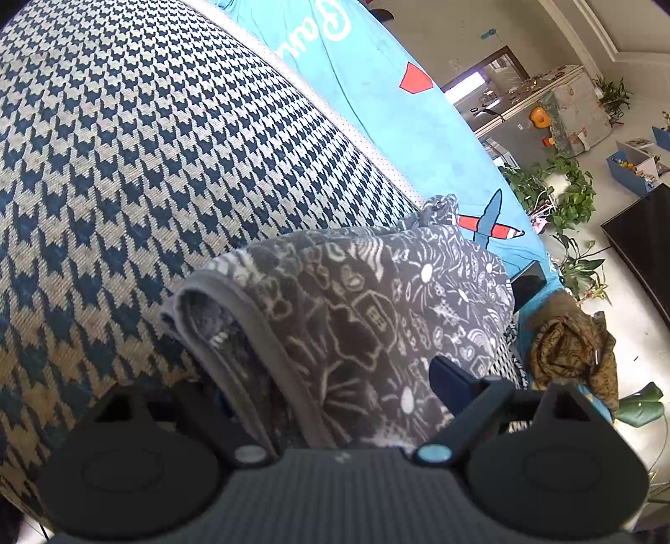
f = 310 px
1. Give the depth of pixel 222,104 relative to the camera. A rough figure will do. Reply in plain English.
It's 25 centimeters away.
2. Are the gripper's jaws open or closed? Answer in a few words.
They look open.
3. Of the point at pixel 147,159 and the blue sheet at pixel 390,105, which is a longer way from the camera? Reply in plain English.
It would be the blue sheet.
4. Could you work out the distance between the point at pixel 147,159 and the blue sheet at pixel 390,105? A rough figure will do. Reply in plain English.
The distance is about 40 centimeters.
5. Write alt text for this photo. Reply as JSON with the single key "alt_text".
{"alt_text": "A sideways view past a black gripper of a grey patterned cloth lying on houndstooth and light blue fabric, with green plants in the room behind."}
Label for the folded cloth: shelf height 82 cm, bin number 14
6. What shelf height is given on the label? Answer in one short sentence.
The shelf height on the label is 82 cm.
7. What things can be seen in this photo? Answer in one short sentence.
There is a grey patterned fleece-like cloth, a houndstooth-patterned cover, a light blue printed sheet, a bunched brown cloth, some green plants and a dark screen-like panel.
